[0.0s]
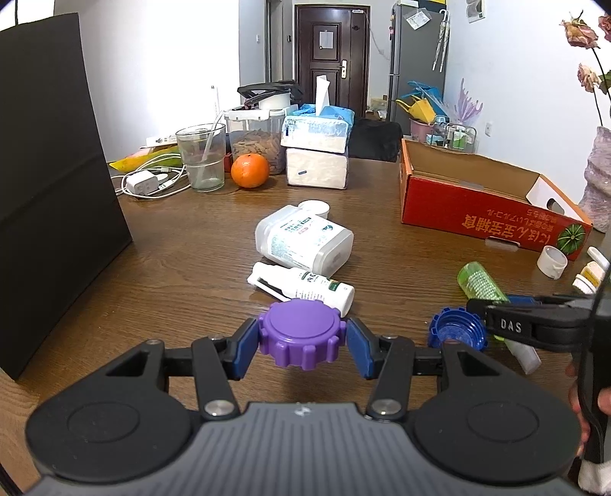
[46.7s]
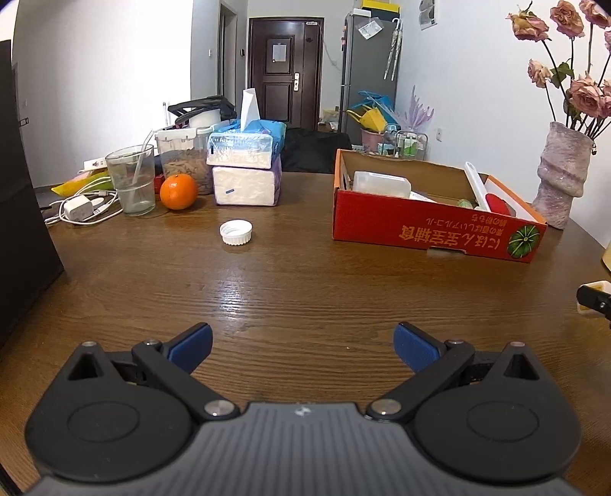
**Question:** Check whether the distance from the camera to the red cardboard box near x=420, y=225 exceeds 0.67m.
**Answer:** No.

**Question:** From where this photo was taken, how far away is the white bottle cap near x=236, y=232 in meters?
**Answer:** Approx. 0.354m.

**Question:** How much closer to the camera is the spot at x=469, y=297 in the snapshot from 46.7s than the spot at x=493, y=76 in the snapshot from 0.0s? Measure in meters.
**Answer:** 1.003m.

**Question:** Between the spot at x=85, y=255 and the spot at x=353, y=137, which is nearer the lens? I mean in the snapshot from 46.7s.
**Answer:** The spot at x=85, y=255.

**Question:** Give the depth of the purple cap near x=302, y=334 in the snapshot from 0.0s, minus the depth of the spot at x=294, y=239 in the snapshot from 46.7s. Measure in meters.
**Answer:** -0.224m.

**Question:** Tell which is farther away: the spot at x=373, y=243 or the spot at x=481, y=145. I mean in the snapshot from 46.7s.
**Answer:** The spot at x=481, y=145.

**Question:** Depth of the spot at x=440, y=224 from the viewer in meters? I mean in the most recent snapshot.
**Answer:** Approx. 0.332m.

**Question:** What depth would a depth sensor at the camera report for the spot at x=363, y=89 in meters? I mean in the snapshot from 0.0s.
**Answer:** Approx. 3.902m.

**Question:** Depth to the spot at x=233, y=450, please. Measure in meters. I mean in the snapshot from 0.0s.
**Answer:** Approx. 0.045m.

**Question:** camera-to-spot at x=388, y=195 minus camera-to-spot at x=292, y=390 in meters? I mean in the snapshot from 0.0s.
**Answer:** Approx. 0.255m.

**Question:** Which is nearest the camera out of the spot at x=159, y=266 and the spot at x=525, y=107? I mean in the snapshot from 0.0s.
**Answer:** The spot at x=159, y=266.

